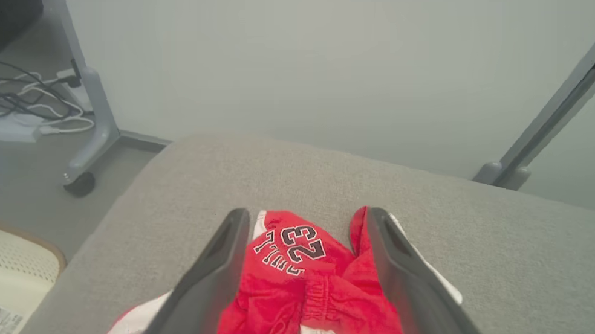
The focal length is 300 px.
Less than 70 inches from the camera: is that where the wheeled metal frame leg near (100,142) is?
Yes
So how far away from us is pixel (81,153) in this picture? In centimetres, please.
74.2 centimetres
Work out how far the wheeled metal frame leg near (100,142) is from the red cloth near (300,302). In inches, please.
30.9 inches
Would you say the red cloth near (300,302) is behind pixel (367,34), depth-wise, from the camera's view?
No
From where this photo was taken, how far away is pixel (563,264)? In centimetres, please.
28.3 centimetres
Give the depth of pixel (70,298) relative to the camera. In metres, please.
0.233 metres
